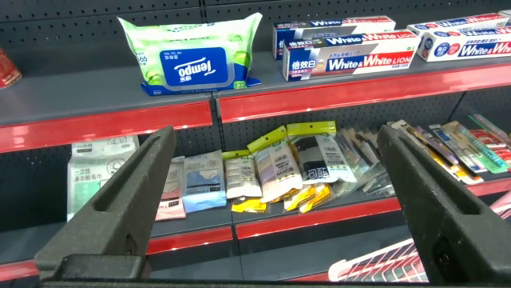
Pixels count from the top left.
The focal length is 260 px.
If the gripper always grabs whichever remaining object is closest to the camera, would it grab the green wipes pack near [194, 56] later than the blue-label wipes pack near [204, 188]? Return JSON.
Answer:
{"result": "no"}
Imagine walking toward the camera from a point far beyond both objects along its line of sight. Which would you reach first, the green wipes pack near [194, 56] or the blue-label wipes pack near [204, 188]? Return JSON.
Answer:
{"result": "the blue-label wipes pack"}
